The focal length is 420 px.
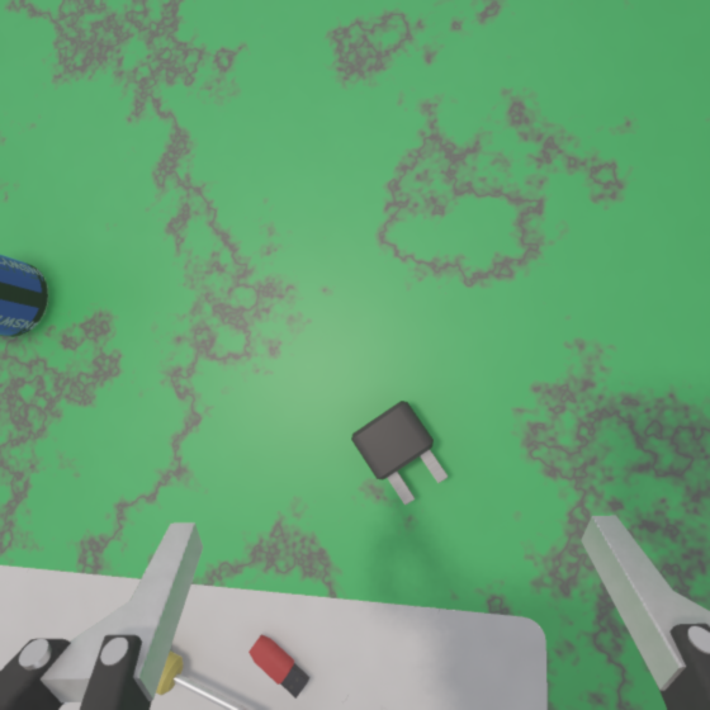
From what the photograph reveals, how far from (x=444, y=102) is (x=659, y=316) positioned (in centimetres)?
18.0

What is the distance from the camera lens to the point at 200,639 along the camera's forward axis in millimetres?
252

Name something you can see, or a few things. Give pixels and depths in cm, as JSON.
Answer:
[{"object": "plug", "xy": [397, 446], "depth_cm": 22.5}, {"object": "USB stick", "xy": [278, 666], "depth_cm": 23.4}]

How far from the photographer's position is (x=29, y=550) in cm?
27.5

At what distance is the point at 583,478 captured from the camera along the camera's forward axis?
22.8cm

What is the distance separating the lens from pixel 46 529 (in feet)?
0.902

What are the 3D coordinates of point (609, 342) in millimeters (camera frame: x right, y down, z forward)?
(142, -7, 233)

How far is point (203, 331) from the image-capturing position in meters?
0.271

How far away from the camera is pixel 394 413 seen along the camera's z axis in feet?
0.746

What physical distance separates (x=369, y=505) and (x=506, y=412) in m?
0.096

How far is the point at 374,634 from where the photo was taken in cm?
23.7

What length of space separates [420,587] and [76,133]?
1.254 ft

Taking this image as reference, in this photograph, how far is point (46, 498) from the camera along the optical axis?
277 mm

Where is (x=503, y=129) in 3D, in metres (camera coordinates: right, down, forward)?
(0.091, -0.137, 0.253)

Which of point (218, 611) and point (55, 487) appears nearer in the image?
point (218, 611)

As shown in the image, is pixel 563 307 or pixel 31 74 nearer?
pixel 563 307

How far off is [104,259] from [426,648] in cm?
31.8

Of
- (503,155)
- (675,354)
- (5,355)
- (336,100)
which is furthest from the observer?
(5,355)
